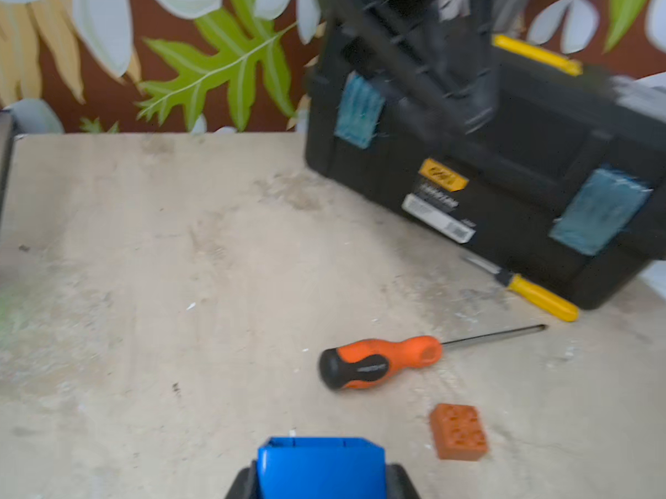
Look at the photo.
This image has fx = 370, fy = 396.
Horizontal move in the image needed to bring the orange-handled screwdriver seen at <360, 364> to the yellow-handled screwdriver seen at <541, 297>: right.
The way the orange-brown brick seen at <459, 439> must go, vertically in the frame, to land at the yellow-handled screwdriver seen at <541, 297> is up.
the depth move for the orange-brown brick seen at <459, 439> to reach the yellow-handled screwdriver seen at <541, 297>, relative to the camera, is farther
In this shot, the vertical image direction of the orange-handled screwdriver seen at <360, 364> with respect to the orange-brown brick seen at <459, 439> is up.
